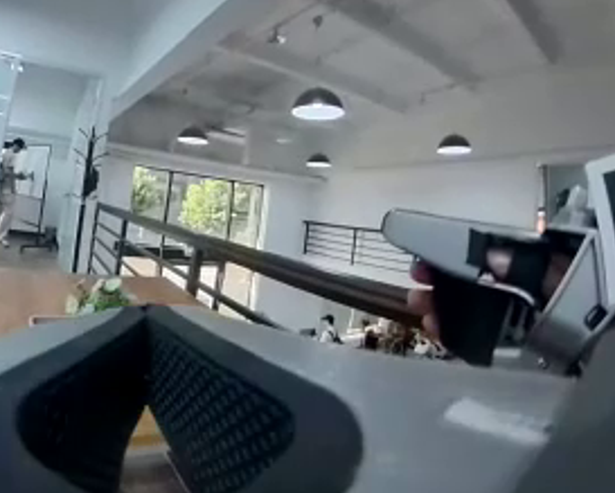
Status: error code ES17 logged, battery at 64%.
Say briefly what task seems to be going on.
Handling a handheld gripper device
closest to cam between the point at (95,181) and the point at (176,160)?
The point at (95,181), by the look of it.
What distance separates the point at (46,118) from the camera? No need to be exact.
Close to 4.0 metres.
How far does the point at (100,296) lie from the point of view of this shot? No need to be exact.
I'd estimate 0.7 metres.
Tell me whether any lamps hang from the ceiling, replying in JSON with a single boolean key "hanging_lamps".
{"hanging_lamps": true}
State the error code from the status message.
ES17
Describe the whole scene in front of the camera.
The view is of a bright, white-walled indoor space with dome-shaped lamps hanging from the ceiling, a dark railing overlooking a lower level, and large windows with greenery outside. Grey gripper parts fill the foreground, and a hand is near a grey and black device on the right. A person stands in the background at the far left, and more people seem to be on the level below.
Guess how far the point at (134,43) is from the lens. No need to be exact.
Looks like 2.8 metres.
